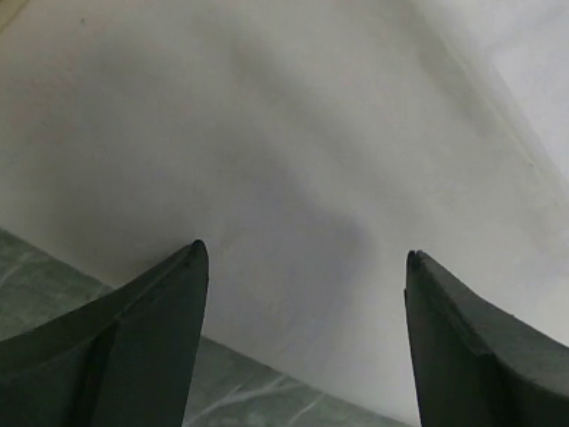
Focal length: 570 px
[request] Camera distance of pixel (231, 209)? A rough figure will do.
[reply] 16 cm
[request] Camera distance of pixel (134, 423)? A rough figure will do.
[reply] 10 cm
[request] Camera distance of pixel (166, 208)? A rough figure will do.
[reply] 16 cm
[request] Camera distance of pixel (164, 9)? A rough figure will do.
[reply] 14 cm
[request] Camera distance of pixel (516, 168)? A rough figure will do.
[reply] 20 cm
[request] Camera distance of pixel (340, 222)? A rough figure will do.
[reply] 18 cm
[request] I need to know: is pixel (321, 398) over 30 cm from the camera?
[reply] No
